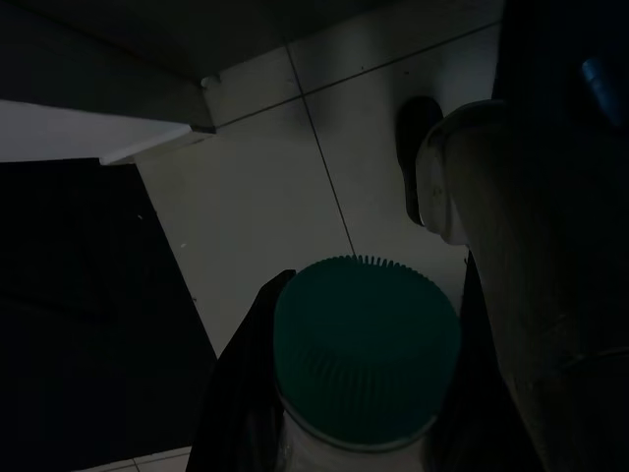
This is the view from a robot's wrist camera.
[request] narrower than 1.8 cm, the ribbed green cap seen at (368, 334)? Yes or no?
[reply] No.
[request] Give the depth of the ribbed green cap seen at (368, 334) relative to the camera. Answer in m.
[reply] 0.067
